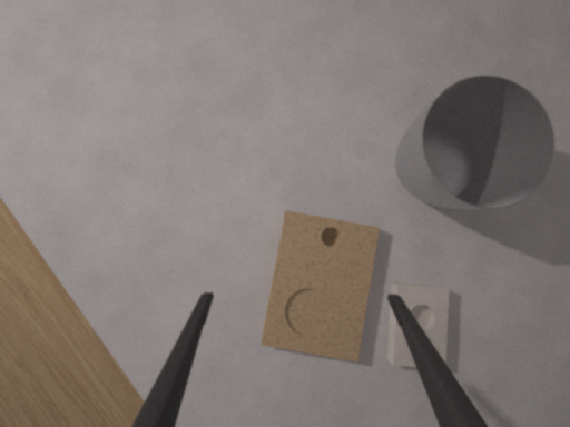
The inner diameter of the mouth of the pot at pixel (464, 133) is 11.9 cm.
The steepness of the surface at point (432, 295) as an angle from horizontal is 0°.
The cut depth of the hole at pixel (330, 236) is 1.2 cm.
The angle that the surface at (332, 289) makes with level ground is 0°.
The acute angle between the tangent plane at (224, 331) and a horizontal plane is 0°.
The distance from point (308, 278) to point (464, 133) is 25.2 cm.
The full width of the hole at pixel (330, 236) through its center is 2.2 cm.
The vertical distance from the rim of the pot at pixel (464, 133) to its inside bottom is 7.9 cm.
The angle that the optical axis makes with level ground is 87°.
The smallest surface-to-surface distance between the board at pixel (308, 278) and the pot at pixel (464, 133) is 5.2 cm.
